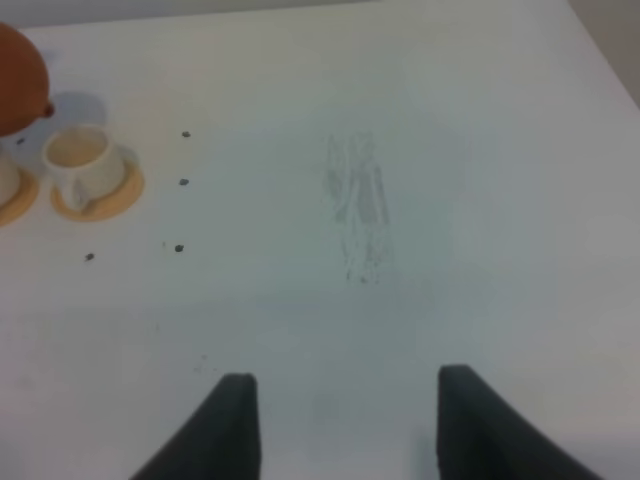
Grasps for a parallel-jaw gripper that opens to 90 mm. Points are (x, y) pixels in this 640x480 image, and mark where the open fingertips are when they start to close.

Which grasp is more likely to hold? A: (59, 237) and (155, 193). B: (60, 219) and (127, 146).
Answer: B

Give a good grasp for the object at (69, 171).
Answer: [[42, 192], [138, 158]]

